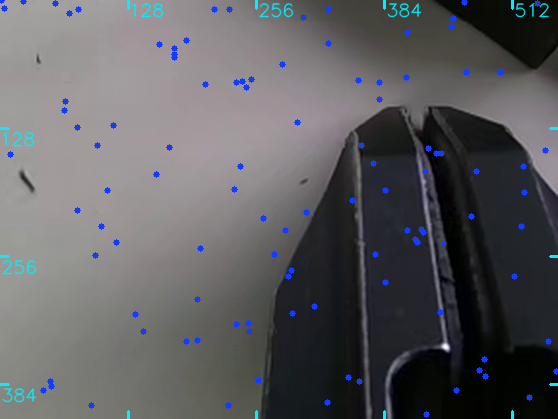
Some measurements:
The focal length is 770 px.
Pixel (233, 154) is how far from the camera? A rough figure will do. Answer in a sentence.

Relative to the camera, pixel (233, 154) sits at a depth of 10 cm.

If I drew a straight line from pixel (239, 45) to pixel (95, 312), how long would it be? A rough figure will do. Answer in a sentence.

The distance separating pixel (239, 45) and pixel (95, 312) is roughly 4 cm.

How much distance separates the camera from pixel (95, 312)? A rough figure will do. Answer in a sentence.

The distance between the lens and pixel (95, 312) is 10 cm.

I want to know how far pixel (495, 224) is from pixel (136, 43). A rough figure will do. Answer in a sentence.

The direct distance between pixel (495, 224) and pixel (136, 43) works out to 6 cm.

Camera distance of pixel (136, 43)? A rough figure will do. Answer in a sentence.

By my estimate, pixel (136, 43) is 11 cm from the camera.

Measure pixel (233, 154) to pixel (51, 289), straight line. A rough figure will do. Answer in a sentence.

A straight line from pixel (233, 154) to pixel (51, 289) would be 3 cm long.

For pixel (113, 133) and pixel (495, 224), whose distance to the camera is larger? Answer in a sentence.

In this photo, of pixel (113, 133) and pixel (495, 224), the more distant one is pixel (113, 133).

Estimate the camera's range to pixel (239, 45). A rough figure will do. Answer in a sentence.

The camera is separated from pixel (239, 45) by 11 cm.

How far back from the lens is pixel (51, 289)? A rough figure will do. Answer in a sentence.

From the viewpoint of this photo, pixel (51, 289) is 10 cm away.

